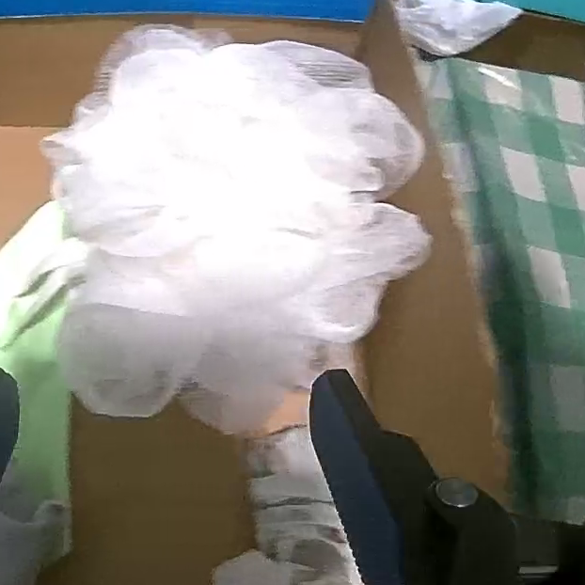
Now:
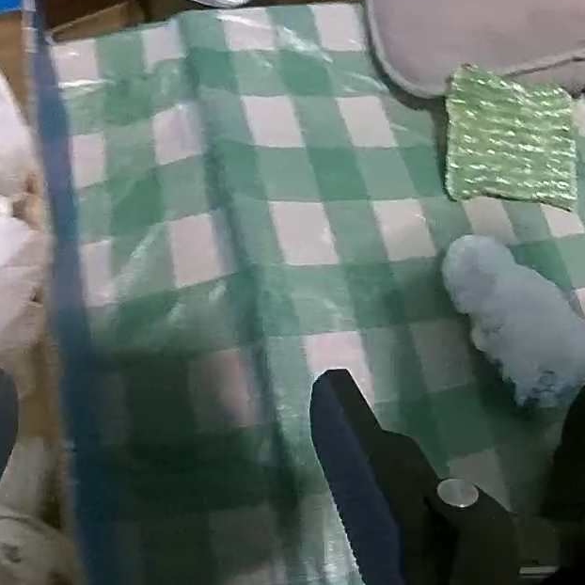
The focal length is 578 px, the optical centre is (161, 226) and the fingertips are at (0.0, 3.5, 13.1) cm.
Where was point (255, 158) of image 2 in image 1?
[516, 205]
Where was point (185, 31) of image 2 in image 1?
[452, 75]
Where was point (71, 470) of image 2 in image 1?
[506, 480]
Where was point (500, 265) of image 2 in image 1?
out of view
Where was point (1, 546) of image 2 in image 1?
[322, 528]
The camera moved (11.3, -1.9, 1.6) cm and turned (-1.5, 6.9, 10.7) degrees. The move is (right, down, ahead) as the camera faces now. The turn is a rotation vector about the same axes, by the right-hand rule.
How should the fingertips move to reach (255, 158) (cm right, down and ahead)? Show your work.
In image 1: (516, 205)
Lens distortion: too large to triangulate
Estimated depth ≈ 29.2 cm
Right of the camera = (x - centre x) · depth / focal length = (255 - 161) · 29.2 / 578 = 4.7 cm
Down from the camera = (y - centre y) · depth / focal length = (158 - 226) · 29.2 / 578 = -3.4 cm
From the fingertips = (right, down, depth) - fingertips = (4.7, -3.4, 29.2) - (0.0, 3.5, 13.1) = (4.7, -6.9, 16.1) cm
Between the fingers? no
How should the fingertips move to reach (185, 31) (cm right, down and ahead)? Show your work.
In image 1: (452, 75)
Lens distortion: too large to triangulate
Estimated depth ≈ 33.2 cm
Right of the camera ≈ 1.5 cm
Down from the camera ≈ -11.7 cm
From the fingertips = (right, down, depth) - fingertips = (1.5, -11.7, 33.2) - (0.0, 3.5, 13.1) = (1.5, -15.2, 20.1) cm
Between the fingers? no
